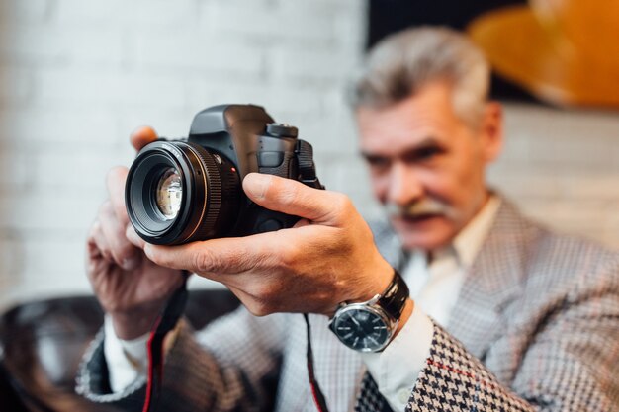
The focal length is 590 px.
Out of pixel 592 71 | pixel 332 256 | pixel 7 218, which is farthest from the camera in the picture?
pixel 592 71

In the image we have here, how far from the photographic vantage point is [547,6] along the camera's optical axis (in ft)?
4.28

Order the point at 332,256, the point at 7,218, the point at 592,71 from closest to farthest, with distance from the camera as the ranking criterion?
the point at 332,256 < the point at 7,218 < the point at 592,71

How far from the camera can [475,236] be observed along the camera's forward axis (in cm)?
99

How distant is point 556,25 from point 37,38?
3.59 feet

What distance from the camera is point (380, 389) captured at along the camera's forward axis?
63 centimetres

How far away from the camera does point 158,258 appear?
0.54 m

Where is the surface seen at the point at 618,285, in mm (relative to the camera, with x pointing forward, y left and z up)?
(818, -429, -110)

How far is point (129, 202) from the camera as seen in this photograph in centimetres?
55

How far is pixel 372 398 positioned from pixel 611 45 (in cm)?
110

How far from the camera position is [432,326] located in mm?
618

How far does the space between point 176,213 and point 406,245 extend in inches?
22.6

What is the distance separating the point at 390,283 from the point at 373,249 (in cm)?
5

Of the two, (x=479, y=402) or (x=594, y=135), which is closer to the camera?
(x=479, y=402)

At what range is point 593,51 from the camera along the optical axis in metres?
1.35

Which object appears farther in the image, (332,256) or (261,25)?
(261,25)

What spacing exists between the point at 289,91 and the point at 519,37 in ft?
1.74

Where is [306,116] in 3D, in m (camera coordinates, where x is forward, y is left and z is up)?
(1.24, 0.01, 0.19)

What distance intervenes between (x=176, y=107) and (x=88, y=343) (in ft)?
1.60

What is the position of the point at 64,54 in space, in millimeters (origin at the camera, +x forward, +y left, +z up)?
(1139, 473, 292)

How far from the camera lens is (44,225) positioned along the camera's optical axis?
3.82ft

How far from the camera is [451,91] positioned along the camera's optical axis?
0.99 meters
